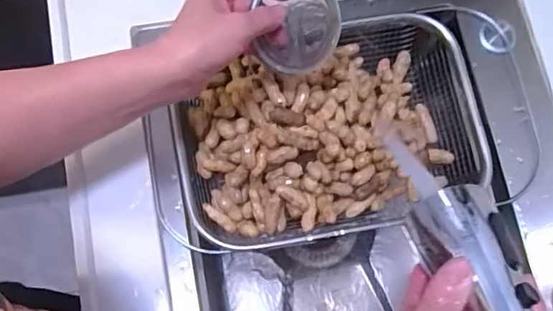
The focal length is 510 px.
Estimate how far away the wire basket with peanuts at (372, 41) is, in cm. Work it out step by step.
Opposite edges: (178, 173), (474, 92)
True span ~ 30.5 cm
Span in the image = sqrt((474 - 178)**2 + (173 - 92)**2) = 307 px
Depth = focal length * true span / span in the image = 510 * 30.5 / 307 = 50.7 cm
